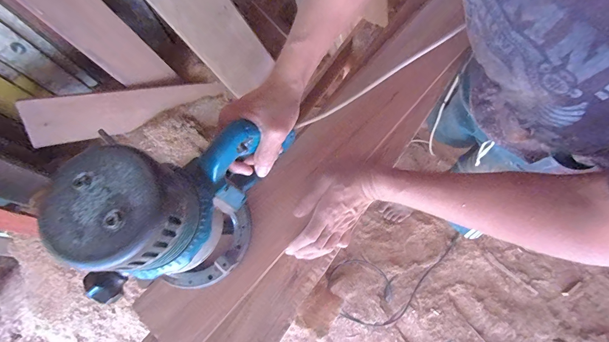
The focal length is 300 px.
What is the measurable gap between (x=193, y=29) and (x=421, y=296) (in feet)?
3.958

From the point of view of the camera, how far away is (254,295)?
436 mm

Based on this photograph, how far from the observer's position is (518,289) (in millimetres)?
1086

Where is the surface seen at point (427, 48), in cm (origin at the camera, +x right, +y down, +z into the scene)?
(19.8, -19.7, 48.0)

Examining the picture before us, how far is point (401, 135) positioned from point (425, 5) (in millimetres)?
242

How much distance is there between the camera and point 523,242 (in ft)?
0.929

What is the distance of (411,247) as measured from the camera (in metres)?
1.144

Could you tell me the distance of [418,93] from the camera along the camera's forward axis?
0.495 metres

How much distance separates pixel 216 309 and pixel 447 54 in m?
0.526

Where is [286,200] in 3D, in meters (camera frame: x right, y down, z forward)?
(-0.026, 0.044, 0.444)

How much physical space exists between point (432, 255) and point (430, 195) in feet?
2.927

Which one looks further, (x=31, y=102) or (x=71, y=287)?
(x=71, y=287)

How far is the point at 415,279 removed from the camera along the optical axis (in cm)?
110.2

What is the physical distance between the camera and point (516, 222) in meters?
0.283

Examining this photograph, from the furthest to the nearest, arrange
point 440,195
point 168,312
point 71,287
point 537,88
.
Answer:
point 71,287 > point 168,312 > point 440,195 > point 537,88

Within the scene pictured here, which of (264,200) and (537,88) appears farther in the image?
(264,200)

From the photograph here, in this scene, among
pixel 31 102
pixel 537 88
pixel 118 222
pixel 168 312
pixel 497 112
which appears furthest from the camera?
pixel 31 102

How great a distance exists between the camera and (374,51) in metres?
0.535

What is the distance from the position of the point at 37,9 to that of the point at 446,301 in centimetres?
155.0

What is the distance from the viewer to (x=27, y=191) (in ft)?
2.748

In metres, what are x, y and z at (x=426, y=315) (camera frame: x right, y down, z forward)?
(0.431, 0.513, 1.057)

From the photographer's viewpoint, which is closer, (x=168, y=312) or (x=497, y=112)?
(x=168, y=312)

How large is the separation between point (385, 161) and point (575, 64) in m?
0.295
